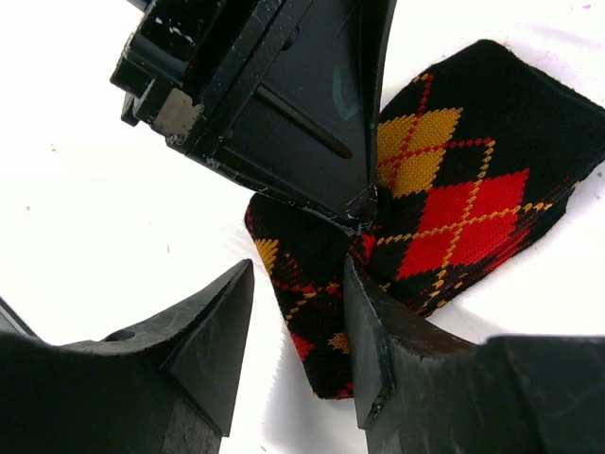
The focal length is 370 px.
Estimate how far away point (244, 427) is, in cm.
15.7
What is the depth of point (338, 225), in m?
0.145
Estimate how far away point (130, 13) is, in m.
0.248
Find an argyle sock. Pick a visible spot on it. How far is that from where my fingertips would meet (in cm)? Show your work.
Where the fingertips would meet: pixel (296, 271), depth ≈ 14.9 cm
Argyle sock: pixel (488, 144), depth ≈ 14.4 cm
Ahead = object depth − fingertip depth = 14.4 − 14.9 = -0.5 cm
Right of the fingertips ≈ 7.5 cm
Down from the fingertips ≈ -5.0 cm
Total distance = √(ahead² + right² + down²) = √((-0.5)² + 7.5² + (-5.0)²) = 9.0 cm
